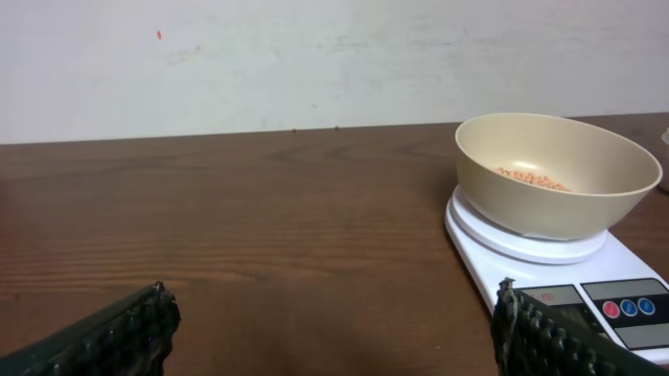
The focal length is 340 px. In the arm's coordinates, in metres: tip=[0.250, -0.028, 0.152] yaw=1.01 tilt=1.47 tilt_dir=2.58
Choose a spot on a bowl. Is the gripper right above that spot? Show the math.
Bowl: at (560, 147)
Going straight down, the gripper lands: below the image
Error right in the image ≈ 0.242 m
Error up in the image ≈ 0.273 m
Image right, in the arm's axes = (cos(yaw), sin(yaw)) = (cos(1.01), sin(1.01)) = (0.532, 0.847)
Image up, in the arm's axes = (-sin(yaw), cos(yaw)) = (-0.847, 0.532)
Move = error right * image right + error up * image up = 0.242 * (0.532, 0.847) + 0.273 * (-0.847, 0.532) = (-0.102, 0.350) m
Goal = tip + move = (0.250, -0.028) + (-0.102, 0.350) = (0.148, 0.322) m
Distance to move = sqrt((-0.102)^2 + 0.350^2) = 0.365 m
Lined up (within 0.02 m)? 0.365 >= 0.02, so no
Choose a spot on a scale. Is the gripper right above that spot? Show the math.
Scale: at (583, 275)
Going straight down, the gripper lands: below the image
Error right in the image ≈ 0.206 m
Error up in the image ≈ 0.140 m
Image right, in the arm's axes = (cos(yaw), sin(yaw)) = (cos(1.01), sin(1.01)) = (0.532, 0.847)
Image up, in the arm's axes = (-sin(yaw), cos(yaw)) = (-0.847, 0.532)
Move = error right * image right + error up * image up = 0.206 * (0.532, 0.847) + 0.140 * (-0.847, 0.532) = (-0.009, 0.249) m
Goal = tip + move = (0.250, -0.028) + (-0.009, 0.249) = (0.241, 0.221) m
Distance to move = sqrt((-0.009)^2 + 0.249^2) = 0.249 m
Lined up (within 0.02 m)? 0.249 >= 0.02, so no
